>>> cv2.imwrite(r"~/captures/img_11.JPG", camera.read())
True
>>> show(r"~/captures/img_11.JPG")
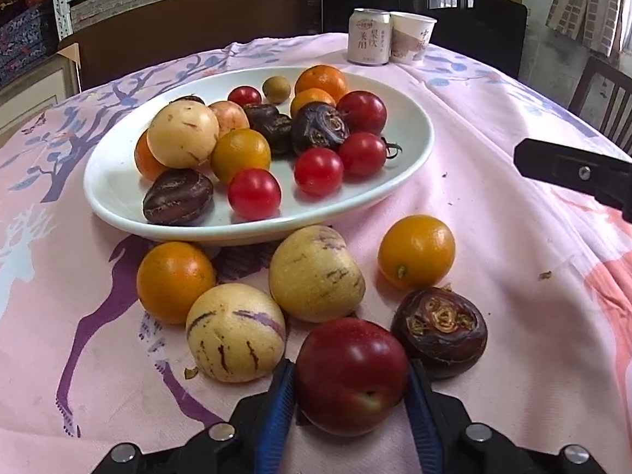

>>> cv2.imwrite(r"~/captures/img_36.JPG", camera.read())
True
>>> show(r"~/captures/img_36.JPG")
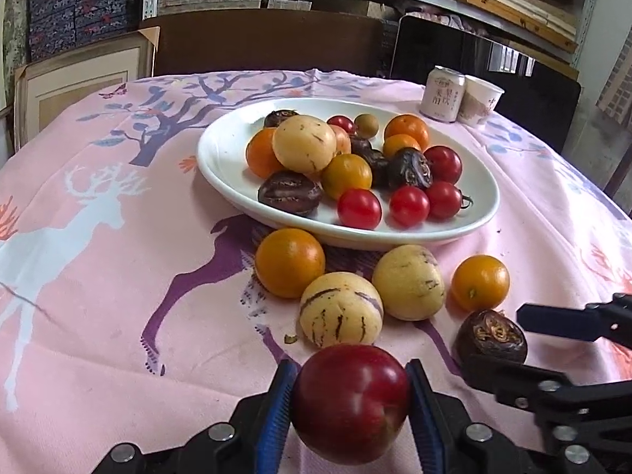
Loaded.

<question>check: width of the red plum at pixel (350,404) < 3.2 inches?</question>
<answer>yes</answer>
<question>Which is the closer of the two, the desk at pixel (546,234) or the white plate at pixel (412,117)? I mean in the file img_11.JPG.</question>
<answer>the desk</answer>
